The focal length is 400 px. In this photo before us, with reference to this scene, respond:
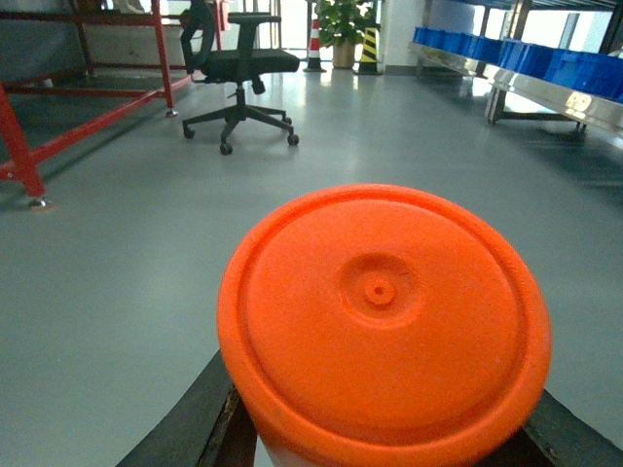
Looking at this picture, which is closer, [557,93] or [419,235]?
[419,235]

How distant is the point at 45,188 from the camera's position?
5.034 feet

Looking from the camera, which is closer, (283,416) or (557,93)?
(283,416)

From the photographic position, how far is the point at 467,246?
0.214 ft

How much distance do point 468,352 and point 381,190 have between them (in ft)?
0.101

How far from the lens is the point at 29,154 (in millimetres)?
1334

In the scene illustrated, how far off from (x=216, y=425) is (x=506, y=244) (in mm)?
58

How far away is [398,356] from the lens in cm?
6.2

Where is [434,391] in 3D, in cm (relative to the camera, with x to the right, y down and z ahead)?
(1.8, 2.3, 6.0)

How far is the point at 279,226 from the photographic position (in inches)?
2.67

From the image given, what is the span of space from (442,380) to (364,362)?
0.012 meters

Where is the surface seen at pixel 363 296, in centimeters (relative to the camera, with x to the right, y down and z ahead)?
(0.7, 0.9, 6.4)

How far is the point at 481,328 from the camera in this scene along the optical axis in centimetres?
6.2

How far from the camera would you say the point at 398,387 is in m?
0.061

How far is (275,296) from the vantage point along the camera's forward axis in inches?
2.51

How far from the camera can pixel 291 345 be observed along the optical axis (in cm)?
6.2

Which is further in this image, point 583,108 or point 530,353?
point 583,108

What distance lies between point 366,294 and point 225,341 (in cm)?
2.4

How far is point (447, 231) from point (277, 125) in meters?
2.138

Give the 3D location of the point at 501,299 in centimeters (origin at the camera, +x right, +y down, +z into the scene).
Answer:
(2.9, 0.9, 6.3)
